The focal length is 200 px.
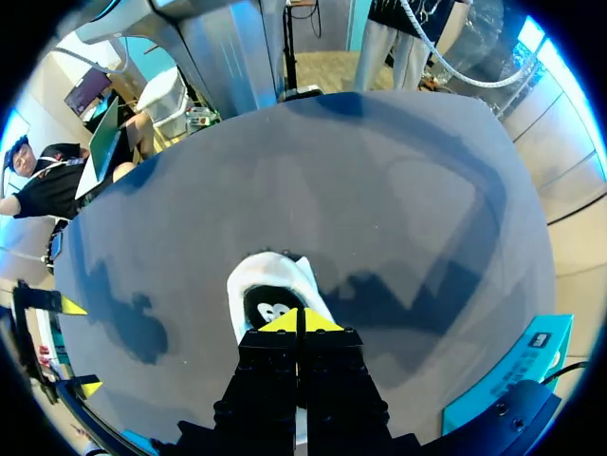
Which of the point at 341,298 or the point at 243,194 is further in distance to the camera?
the point at 243,194

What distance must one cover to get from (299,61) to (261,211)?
2055 mm

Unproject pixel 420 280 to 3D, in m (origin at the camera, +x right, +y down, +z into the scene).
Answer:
(0.169, 0.069, 0.245)

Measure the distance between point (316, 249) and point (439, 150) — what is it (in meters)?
0.308

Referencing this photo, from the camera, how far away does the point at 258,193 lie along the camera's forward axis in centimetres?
28.5

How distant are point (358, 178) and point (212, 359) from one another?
1.132 ft

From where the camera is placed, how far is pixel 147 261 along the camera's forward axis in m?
0.266

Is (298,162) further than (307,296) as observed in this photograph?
Yes

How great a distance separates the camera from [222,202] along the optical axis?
0.284m

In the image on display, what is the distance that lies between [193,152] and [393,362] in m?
0.474

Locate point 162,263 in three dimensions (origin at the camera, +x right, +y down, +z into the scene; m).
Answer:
(-0.224, 0.050, 0.264)

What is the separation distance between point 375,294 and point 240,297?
0.174m

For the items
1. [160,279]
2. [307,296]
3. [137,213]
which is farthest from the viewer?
[137,213]

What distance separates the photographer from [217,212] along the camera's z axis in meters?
0.280

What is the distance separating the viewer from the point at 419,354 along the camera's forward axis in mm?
217

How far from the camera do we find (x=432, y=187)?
279 mm

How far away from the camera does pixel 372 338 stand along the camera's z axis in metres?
0.229

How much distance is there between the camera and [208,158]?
0.305m

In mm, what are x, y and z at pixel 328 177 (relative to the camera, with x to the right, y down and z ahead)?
(39, -82, 287)

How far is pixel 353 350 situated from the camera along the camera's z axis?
0.071 m

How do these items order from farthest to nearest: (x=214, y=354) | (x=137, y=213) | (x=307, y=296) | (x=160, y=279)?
(x=137, y=213), (x=160, y=279), (x=214, y=354), (x=307, y=296)

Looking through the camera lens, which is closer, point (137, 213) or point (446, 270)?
point (446, 270)

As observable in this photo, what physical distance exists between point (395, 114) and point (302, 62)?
6.068 ft
